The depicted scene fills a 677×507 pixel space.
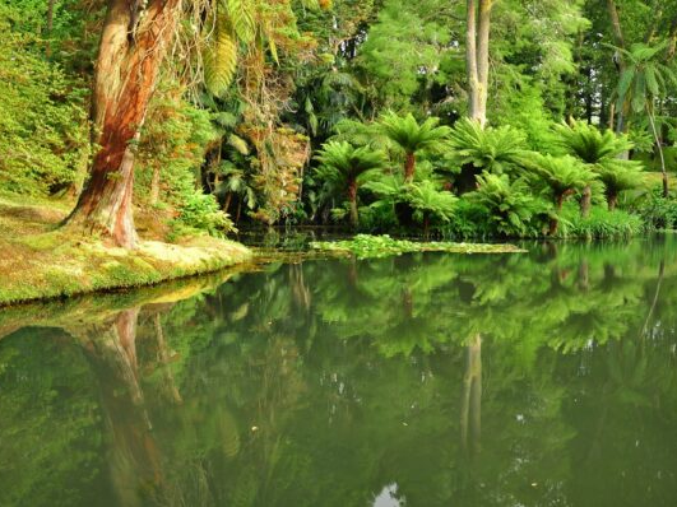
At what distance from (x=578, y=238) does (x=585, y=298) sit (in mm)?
9491

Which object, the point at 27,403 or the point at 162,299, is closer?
the point at 27,403

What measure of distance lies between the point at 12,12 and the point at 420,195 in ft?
31.0

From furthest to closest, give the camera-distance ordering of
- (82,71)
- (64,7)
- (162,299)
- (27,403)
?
(64,7) → (82,71) → (162,299) → (27,403)

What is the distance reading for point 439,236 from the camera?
50.8 ft

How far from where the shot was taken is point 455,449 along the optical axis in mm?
2733

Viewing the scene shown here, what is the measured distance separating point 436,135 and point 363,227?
3162 millimetres

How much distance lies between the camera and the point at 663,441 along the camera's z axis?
281 cm

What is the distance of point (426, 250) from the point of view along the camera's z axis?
12.5 metres

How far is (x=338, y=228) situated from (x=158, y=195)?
26.7 ft

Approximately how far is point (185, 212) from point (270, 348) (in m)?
6.79

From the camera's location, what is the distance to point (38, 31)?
414 inches

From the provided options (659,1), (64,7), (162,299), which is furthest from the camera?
(659,1)

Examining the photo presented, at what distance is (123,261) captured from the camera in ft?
24.9

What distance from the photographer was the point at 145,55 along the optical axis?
7.48 m

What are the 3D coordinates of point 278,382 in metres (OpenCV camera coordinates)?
(-0.35, 0.76, 3.76)

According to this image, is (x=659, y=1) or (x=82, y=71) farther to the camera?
(x=659, y=1)

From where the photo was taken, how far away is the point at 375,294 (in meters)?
7.07

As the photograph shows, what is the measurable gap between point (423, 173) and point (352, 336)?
12.4 m

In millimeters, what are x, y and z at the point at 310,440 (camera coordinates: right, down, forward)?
(-127, 845, 2883)

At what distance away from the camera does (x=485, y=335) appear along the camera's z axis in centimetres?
496

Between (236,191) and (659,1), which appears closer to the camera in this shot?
(236,191)

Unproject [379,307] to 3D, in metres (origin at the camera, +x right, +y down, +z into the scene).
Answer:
(0.41, 0.54, 6.30)
